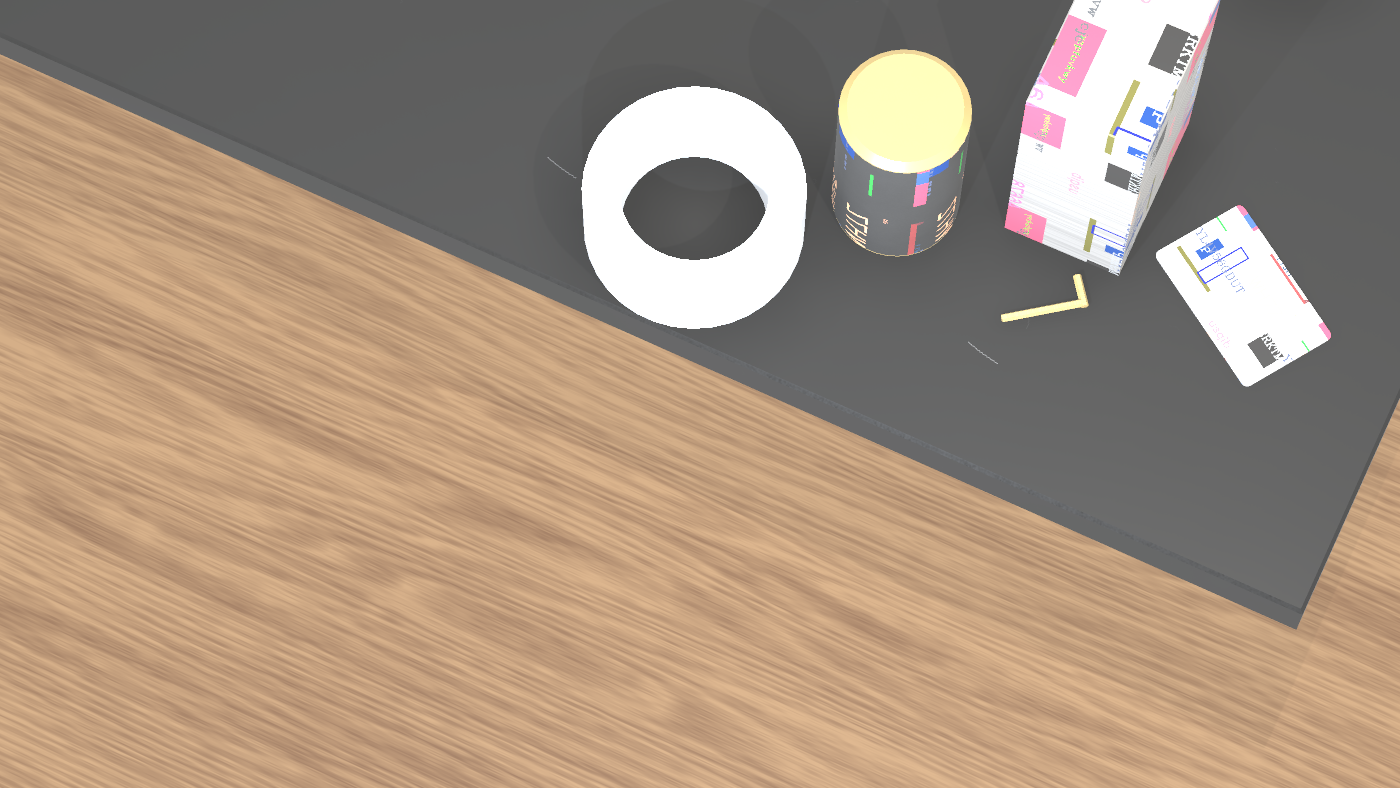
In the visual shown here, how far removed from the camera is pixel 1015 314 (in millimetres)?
2457

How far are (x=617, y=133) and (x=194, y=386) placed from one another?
836 mm

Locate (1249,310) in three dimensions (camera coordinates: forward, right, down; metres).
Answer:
(2.461, 0.282, -0.043)

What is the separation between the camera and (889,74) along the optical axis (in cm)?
237.3

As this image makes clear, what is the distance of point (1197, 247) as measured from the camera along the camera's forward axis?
2.473 m

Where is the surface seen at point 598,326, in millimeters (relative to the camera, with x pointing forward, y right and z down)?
(3228, -68, -45)

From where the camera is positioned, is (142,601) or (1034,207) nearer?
(1034,207)

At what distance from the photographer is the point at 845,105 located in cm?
236.8

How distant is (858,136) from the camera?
2.362m

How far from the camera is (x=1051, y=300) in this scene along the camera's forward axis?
2464 millimetres

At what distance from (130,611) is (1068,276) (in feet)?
3.006

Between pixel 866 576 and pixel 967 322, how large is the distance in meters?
0.728

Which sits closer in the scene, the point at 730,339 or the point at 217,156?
the point at 730,339

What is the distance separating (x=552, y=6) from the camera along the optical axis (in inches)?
99.13

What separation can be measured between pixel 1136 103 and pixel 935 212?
0.486 feet

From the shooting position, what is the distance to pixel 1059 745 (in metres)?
3.132

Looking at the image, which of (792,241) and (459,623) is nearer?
(792,241)
